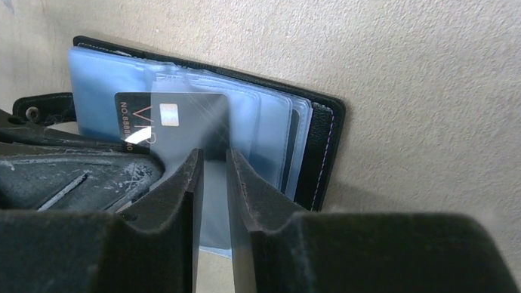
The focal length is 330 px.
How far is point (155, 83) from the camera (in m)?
0.160
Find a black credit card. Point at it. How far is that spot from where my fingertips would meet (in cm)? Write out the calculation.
Where the fingertips would meet: pixel (215, 155), depth: about 15.0 cm
Black credit card: pixel (174, 123), depth: about 15.7 cm
Forward = object depth - fingertip depth = 15.7 - 15.0 = 0.7 cm
Right of the fingertips: about -2.0 cm
Down from the fingertips: about -1.4 cm
Distance = sqrt(forward^2 + right^2 + down^2) = sqrt(0.7^2 + (-2.0)^2 + (-1.4)^2) = 2.5 cm
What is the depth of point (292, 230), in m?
0.036
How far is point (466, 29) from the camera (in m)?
0.093
